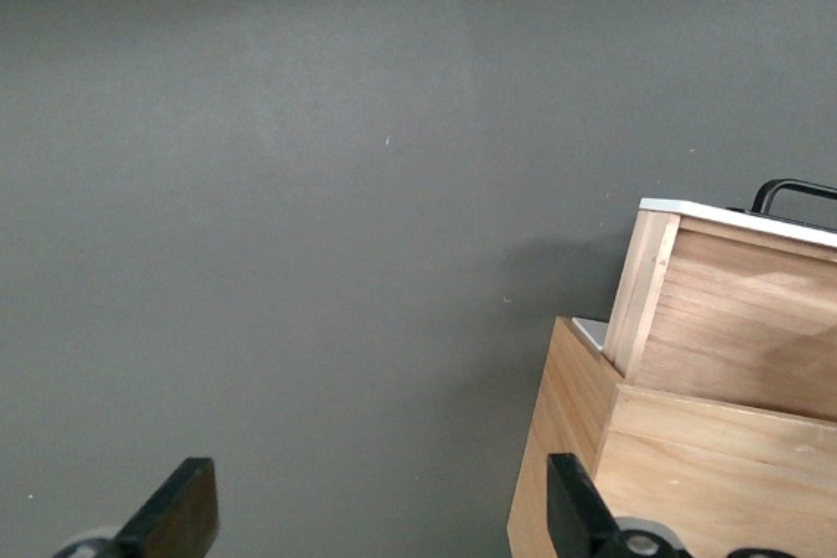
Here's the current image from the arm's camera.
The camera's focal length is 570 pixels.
Question: How far is the open drawer at (752, 331) laterally from where the fingertips are in centimeters? Roughly is fine.
Answer: right: 28 cm

Question: How far in front of the end effector tip, along its axis, is the open drawer at (752, 331) in centimeters? Roughly is fine.
Answer: 30 cm

